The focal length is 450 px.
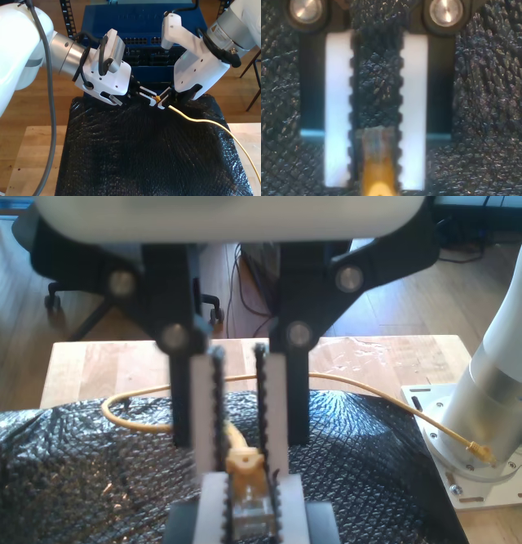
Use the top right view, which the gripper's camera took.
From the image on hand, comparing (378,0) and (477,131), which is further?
(378,0)

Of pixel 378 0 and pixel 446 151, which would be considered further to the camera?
pixel 378 0

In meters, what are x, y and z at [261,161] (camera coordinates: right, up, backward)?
(-0.122, -0.059, -0.427)

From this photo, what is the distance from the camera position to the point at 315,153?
424 mm

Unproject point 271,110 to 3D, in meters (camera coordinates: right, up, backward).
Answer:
(-0.114, -0.012, -0.435)

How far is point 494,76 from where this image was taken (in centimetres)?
42.1

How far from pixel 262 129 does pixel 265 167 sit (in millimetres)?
36

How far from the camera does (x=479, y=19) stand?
0.431m

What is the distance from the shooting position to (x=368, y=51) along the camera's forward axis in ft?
1.434

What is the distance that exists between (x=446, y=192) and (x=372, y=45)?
6.08 inches

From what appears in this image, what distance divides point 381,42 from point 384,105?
61 millimetres

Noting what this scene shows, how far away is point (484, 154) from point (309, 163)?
6.35 inches

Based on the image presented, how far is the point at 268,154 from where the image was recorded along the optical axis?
428mm

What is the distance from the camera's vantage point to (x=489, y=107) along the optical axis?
1.371 ft

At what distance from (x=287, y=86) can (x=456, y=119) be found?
0.536 feet

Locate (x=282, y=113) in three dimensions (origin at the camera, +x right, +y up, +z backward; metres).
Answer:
(-0.104, -0.015, -0.433)

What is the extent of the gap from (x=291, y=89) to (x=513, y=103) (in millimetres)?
208

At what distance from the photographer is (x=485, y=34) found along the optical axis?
1.406ft

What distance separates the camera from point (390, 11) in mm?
443

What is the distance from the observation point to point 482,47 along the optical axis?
1.401 feet
